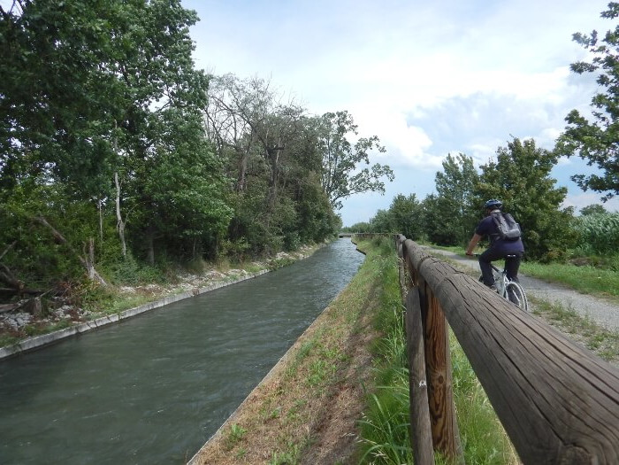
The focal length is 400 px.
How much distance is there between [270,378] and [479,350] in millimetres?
6194

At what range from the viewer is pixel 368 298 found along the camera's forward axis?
11102 mm

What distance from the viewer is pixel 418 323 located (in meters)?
2.44

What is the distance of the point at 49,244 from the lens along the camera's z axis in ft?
40.3

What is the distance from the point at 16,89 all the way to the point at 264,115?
21157 millimetres

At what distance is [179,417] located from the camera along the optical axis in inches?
241

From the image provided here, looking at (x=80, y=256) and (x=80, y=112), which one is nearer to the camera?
(x=80, y=112)

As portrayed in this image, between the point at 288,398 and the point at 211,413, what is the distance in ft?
4.17

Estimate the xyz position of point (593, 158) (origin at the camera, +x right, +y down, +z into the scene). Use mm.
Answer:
(8981, -2319, 12641)

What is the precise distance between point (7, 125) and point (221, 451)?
8763 mm

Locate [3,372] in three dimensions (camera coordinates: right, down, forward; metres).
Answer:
(-6.13, 2.79, 8.00)

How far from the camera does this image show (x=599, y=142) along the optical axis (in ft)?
39.4

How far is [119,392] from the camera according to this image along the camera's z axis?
706 centimetres

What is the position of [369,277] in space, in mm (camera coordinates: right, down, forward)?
(2297, 1736, 15398)

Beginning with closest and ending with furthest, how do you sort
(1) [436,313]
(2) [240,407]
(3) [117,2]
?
(1) [436,313]
(2) [240,407]
(3) [117,2]

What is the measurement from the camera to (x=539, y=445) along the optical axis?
764mm

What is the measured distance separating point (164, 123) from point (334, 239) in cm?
6039

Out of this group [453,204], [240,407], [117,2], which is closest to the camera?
[240,407]

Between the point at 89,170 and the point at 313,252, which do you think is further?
the point at 313,252

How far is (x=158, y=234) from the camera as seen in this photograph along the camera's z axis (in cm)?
1916

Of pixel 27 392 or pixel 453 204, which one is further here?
pixel 453 204

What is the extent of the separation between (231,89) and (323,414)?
26221 millimetres

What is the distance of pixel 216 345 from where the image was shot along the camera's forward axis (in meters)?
9.55
